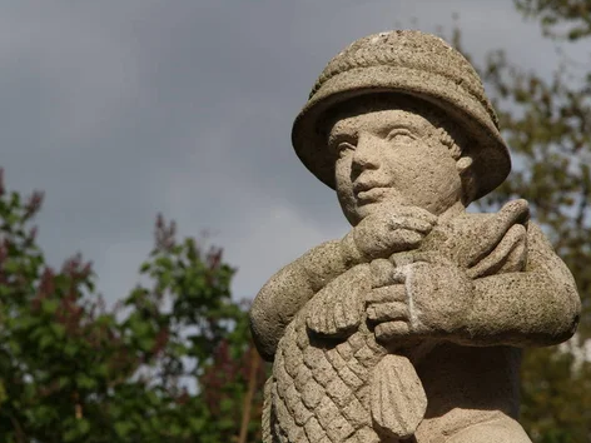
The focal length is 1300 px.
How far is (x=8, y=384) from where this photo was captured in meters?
9.37

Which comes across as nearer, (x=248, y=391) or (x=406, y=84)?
(x=406, y=84)

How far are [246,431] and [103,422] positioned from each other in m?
1.02

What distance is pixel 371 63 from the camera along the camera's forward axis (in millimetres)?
4706

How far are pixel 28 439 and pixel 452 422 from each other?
217 inches

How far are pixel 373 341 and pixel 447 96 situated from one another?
3.02ft

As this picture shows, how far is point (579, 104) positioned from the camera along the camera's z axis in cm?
1492

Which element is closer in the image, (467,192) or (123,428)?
(467,192)

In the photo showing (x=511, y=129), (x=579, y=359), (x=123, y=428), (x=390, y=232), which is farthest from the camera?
(x=579, y=359)

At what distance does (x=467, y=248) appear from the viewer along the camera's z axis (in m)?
4.40

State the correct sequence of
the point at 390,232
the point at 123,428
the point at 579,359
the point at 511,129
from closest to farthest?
the point at 390,232, the point at 123,428, the point at 511,129, the point at 579,359

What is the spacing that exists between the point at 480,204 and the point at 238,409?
5.79 meters

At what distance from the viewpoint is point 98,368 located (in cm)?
898

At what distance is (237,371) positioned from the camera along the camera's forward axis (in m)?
9.01

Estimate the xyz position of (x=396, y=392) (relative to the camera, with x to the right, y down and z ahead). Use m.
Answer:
(0.32, 0.55, 4.19)

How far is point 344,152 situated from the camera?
15.8 feet

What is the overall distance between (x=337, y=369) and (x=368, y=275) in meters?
0.35

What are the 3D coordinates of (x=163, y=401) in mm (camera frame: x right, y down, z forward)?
(-931, 1266, 9147)

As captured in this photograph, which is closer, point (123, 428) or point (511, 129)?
point (123, 428)

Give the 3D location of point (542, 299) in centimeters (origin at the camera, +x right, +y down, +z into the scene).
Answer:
(83, 26, 437)

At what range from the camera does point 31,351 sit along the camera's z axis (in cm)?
929

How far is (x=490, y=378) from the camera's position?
4630 mm

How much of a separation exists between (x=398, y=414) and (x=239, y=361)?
16.5 feet
